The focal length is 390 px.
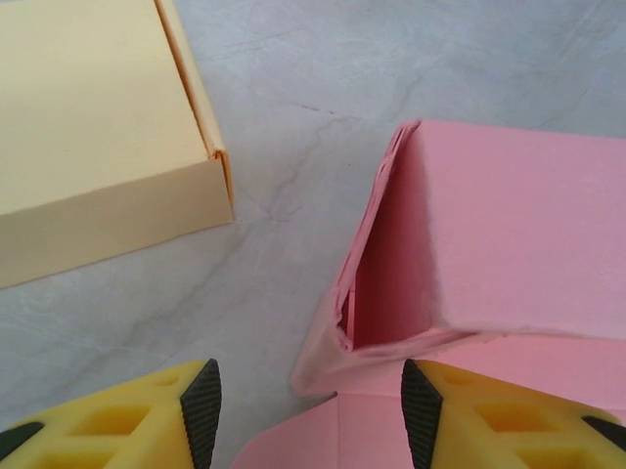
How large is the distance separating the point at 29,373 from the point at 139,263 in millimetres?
54

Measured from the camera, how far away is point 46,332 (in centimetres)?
14.3

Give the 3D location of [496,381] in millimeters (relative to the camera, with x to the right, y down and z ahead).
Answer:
(37, 29, 75)

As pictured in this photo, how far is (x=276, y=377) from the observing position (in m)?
0.144

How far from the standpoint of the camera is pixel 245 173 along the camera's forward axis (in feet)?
0.595

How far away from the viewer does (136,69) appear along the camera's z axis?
0.485 feet

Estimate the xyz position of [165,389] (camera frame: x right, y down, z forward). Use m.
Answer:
(-0.027, 0.030, 0.074)

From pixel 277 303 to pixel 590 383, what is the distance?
0.124m

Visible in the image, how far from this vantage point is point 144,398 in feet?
0.230

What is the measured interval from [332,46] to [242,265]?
14.4 cm

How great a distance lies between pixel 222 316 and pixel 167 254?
0.036 meters

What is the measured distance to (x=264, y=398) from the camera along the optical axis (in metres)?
0.141

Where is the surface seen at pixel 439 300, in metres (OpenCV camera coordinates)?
(0.020, 0.010, 0.058)

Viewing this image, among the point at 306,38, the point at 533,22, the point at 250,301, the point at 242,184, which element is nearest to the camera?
the point at 250,301

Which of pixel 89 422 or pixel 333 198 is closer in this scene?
pixel 89 422

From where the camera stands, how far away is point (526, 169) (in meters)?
0.068

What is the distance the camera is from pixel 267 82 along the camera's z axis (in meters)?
0.207

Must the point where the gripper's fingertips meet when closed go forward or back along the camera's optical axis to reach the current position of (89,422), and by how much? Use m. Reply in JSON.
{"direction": "back", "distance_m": 0.028}

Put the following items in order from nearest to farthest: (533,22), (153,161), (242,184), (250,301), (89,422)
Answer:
(89,422)
(153,161)
(250,301)
(242,184)
(533,22)

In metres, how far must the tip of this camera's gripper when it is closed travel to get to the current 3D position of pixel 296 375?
0.050

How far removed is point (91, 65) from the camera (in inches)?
5.76

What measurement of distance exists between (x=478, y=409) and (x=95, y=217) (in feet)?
0.427

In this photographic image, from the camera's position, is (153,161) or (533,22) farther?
(533,22)

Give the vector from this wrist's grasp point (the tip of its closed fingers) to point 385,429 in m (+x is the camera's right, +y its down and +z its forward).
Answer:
(0.028, 0.035, 0.045)

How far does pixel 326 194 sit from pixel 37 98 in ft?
0.390

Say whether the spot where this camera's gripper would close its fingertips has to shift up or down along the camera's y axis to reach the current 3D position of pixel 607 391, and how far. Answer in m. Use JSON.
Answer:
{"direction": "down", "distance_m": 0.025}
